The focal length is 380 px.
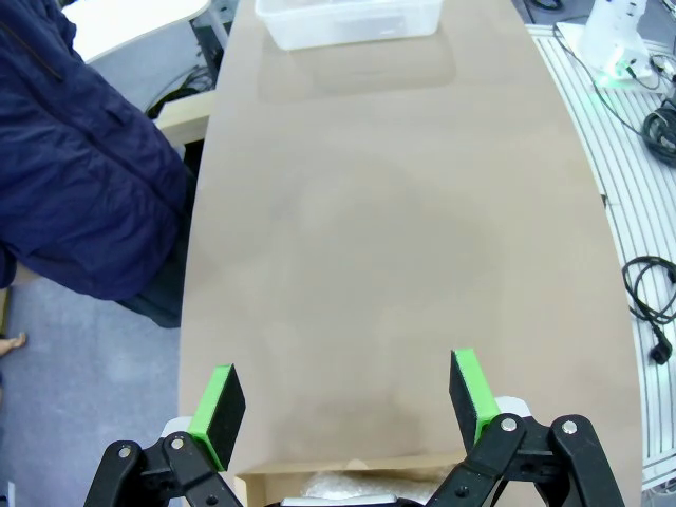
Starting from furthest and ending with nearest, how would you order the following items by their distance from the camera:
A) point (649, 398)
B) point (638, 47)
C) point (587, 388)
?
point (638, 47), point (649, 398), point (587, 388)

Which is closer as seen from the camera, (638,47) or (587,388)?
(587,388)

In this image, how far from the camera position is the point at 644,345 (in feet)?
1.623

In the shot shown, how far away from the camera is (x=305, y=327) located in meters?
0.460

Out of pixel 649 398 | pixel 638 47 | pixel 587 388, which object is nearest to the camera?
pixel 587 388

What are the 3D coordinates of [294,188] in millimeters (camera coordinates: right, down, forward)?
(-66, -100, 528)

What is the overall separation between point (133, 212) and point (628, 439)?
782 mm

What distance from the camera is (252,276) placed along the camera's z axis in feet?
1.614

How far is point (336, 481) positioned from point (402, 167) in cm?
39.9

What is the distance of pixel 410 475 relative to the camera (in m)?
0.370

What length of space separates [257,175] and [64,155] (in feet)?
0.933

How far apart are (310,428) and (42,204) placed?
464mm

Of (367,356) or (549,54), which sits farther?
(549,54)

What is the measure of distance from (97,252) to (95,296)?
0.124 m

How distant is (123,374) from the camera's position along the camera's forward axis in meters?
1.486

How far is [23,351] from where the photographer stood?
1.592 meters

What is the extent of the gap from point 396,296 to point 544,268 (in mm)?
194

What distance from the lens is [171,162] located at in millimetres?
646

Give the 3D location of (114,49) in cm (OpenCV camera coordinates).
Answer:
(-60.0, -55.7, 78.0)

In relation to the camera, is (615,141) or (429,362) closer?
(429,362)

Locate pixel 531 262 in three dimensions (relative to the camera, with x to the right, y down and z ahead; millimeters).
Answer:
(241, 3, 446)

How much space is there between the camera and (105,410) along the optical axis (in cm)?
143.4

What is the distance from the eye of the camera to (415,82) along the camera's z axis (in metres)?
0.567
